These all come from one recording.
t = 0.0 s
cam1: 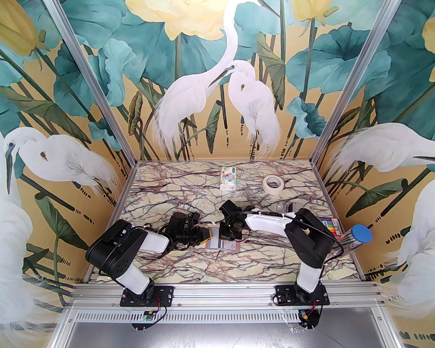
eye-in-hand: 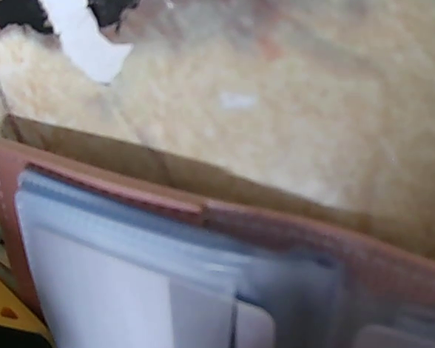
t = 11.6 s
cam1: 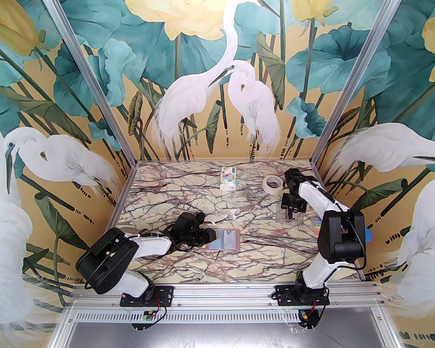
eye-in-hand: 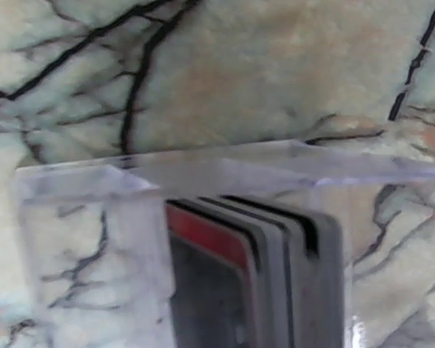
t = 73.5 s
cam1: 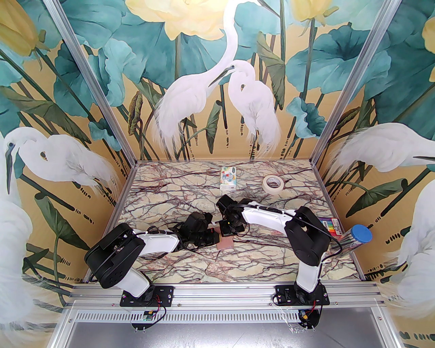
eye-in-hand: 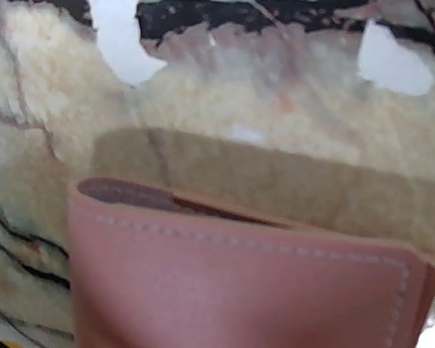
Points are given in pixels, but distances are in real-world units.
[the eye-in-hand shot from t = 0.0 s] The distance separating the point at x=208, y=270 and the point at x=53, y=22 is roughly 0.056 m.
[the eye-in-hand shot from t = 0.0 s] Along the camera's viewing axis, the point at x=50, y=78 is 0.096 m out.
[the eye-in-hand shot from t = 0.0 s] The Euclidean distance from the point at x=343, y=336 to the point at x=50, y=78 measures 0.074 m.
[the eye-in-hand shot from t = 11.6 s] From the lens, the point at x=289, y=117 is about 0.157 m away.
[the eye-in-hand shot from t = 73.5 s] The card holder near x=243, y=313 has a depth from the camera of 0.091 m.
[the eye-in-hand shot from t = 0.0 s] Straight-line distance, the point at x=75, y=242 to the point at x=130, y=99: 0.031 m.
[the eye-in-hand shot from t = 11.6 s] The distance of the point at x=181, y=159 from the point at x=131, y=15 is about 0.048 m.
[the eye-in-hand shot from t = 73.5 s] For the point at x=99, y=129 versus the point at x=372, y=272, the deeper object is the point at x=99, y=129.
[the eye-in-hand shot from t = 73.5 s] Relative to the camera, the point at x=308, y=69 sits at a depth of 0.092 m.
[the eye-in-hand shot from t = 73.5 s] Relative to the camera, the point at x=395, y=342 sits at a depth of 0.083 m.
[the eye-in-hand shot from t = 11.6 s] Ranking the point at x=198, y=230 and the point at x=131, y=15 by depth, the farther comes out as the point at x=131, y=15.
